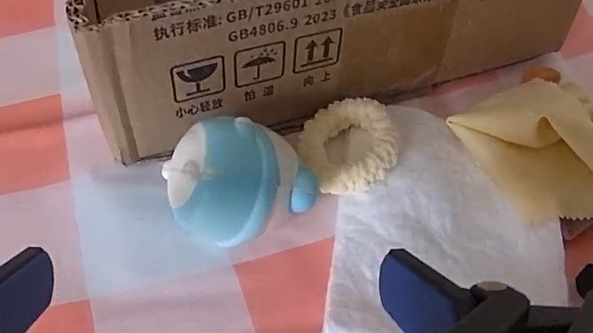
What width must the gripper clear to close on the blue toy? Give it in millimeters. Number only.
Answer:
46
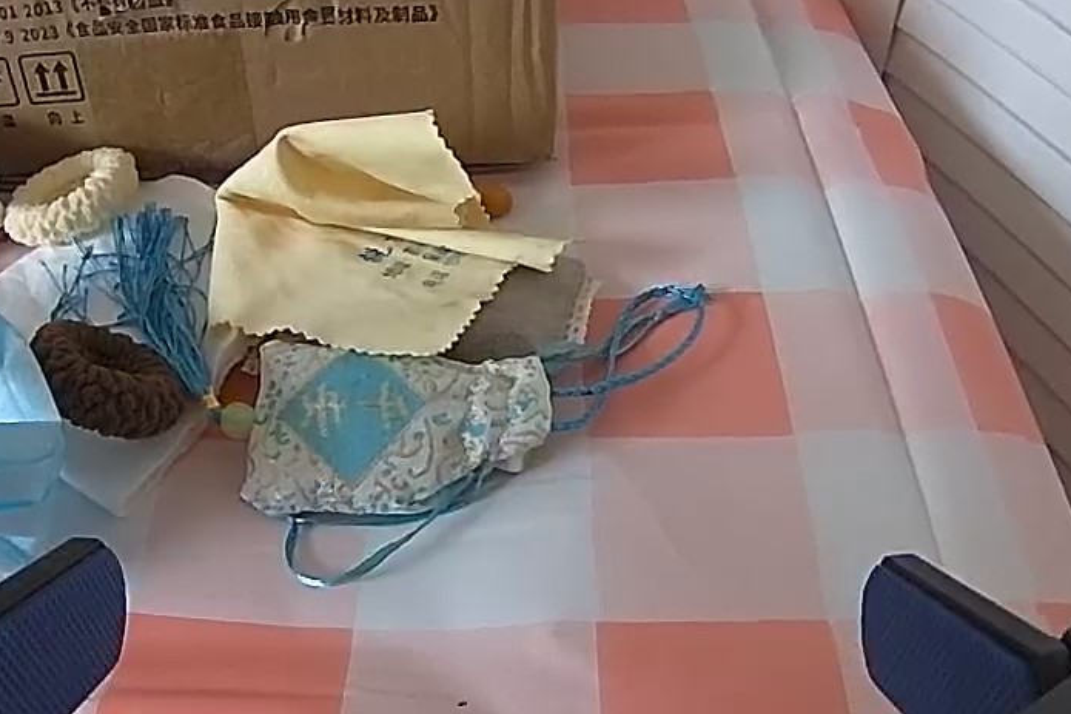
What width must the gripper clear to close on the yellow cloth at column 361, row 239? Give it in millimeters. Number only.
Answer:
63
